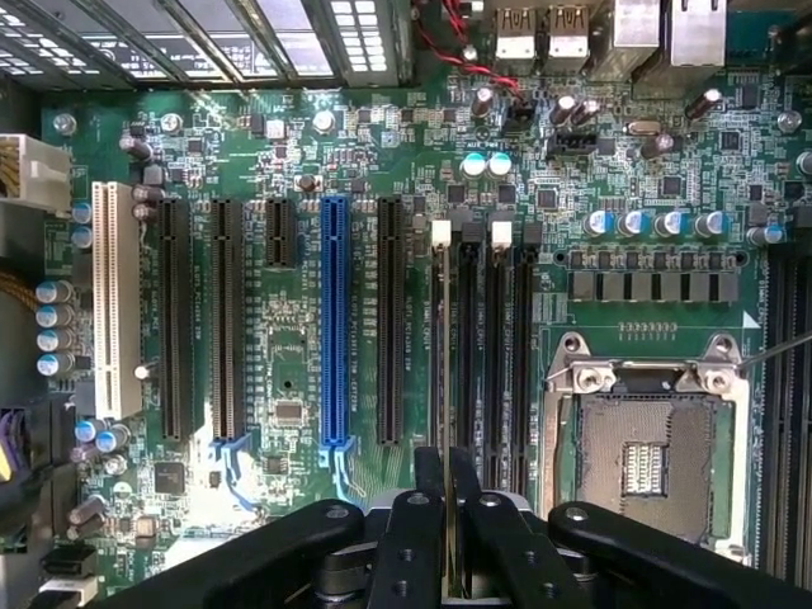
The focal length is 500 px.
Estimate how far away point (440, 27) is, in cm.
16.8
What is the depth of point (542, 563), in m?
0.081
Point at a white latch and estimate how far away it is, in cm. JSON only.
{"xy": [442, 232], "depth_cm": 16.9}
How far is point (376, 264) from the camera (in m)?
0.189
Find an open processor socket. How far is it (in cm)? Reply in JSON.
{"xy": [647, 444], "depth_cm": 18.5}
